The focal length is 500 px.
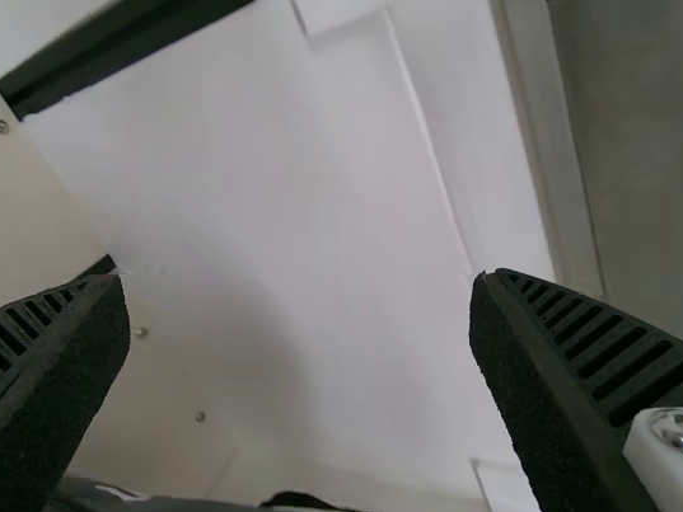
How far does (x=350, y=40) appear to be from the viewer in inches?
11.41

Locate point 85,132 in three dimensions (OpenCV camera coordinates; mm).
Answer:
(-231, -111, 445)

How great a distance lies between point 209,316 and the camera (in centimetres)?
53.3

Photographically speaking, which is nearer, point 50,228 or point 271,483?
point 50,228

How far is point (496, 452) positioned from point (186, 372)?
376 millimetres

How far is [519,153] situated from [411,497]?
0.405 meters

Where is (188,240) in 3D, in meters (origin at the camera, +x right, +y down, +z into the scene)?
(-0.144, -0.014, 0.471)

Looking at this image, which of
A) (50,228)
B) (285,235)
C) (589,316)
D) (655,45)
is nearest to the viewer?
(589,316)

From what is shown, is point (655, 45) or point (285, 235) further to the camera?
point (285, 235)

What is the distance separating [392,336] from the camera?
1.386 feet

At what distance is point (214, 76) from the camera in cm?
34.8

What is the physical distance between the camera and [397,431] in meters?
0.500

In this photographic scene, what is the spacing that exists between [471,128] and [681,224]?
14.9 cm

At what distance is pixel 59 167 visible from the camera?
19.44 inches

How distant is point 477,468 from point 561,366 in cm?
44.2

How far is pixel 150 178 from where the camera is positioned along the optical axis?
1.449 feet

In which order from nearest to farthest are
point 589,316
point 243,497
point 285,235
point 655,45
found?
point 589,316
point 655,45
point 285,235
point 243,497

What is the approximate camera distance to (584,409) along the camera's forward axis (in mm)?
71

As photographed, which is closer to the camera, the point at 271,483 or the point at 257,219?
the point at 257,219

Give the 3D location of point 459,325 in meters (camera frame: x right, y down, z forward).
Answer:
(0.090, 0.053, 0.381)

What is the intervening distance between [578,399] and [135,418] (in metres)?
0.578

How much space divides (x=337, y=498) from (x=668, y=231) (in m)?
0.437

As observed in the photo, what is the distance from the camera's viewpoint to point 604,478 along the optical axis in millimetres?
61
